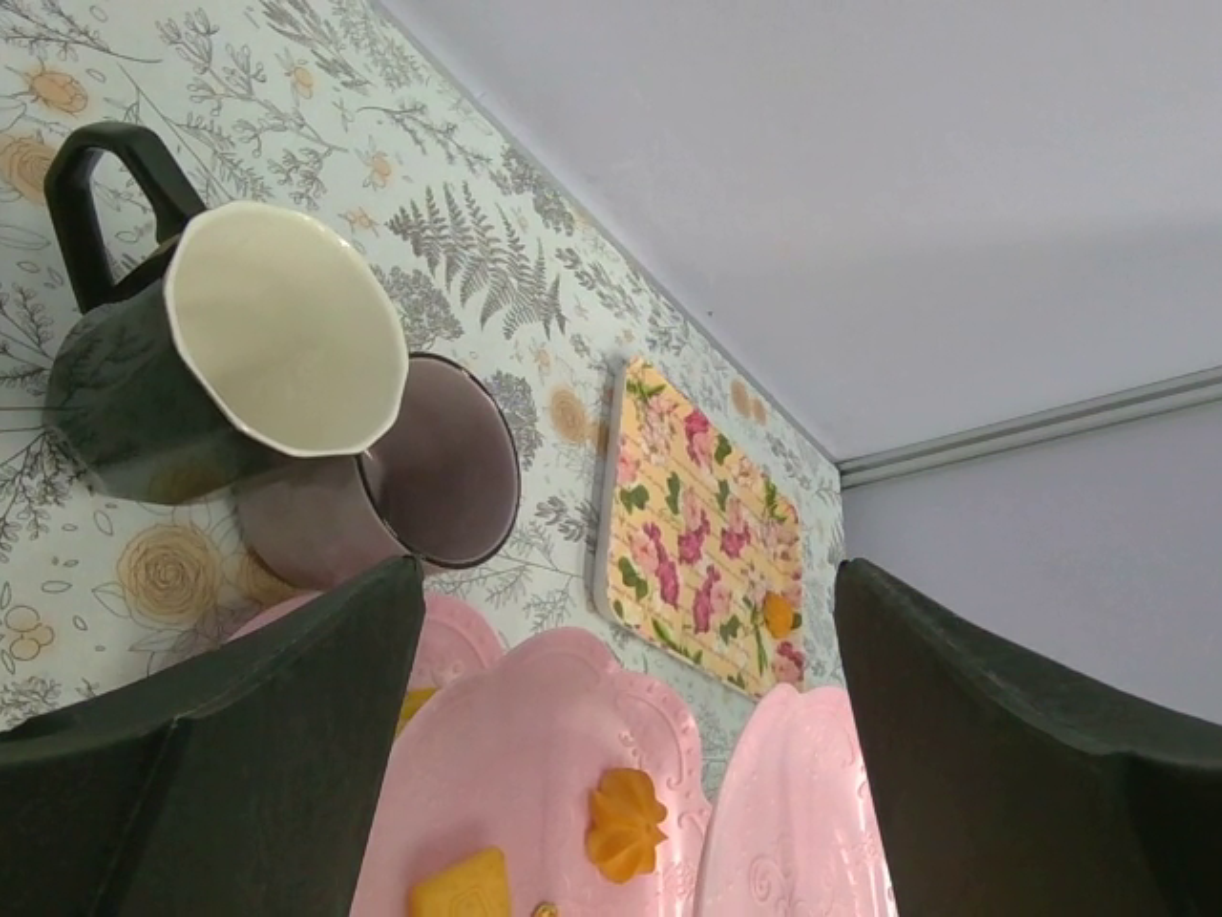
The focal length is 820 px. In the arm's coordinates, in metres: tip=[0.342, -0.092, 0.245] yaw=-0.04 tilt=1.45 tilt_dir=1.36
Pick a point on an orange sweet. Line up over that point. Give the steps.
Orange sweet: at (623, 807)
Going straight down, the gripper lands at: (53, 711)
Gap right in the image: about 0.165 m
Gap up in the image: about -0.021 m
Image right, in the arm's axes = (cos(yaw), sin(yaw)) = (cos(-0.04), sin(-0.04)) = (0.999, -0.040)
Image up, in the arm's axes = (-sin(yaw), cos(yaw)) = (0.040, 0.999)
Move = gap right * image right + gap up * image up = 0.165 * (0.999, -0.040) + (-0.021) * (0.040, 0.999) = (0.164, -0.028) m
New position = tip + move = (0.342, -0.092) + (0.164, -0.028) = (0.506, -0.120) m
Distance to move = sqrt(0.164^2 + (-0.028)^2) = 0.166 m
Already lined up (within 0.02 m)? 0.166 >= 0.02, so no
